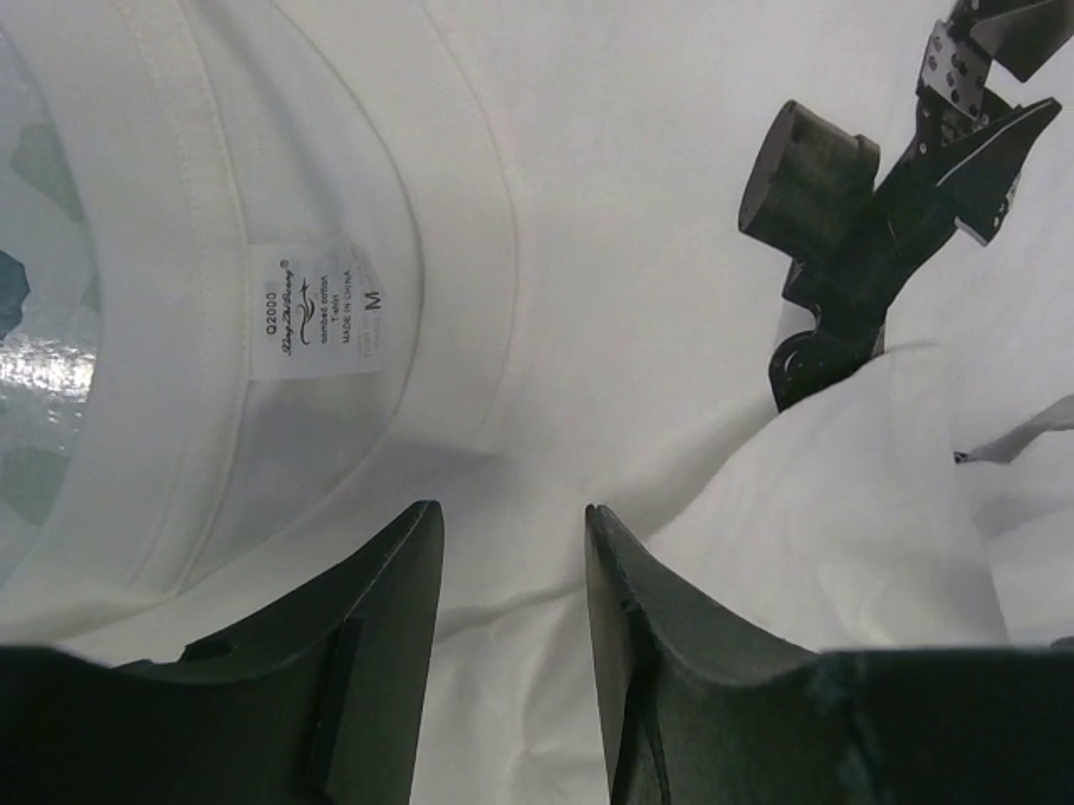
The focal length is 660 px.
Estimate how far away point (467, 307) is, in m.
0.158
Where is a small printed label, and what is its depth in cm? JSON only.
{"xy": [319, 294], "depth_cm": 14.5}
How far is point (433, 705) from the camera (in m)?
0.193
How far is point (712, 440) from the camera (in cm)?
19.9
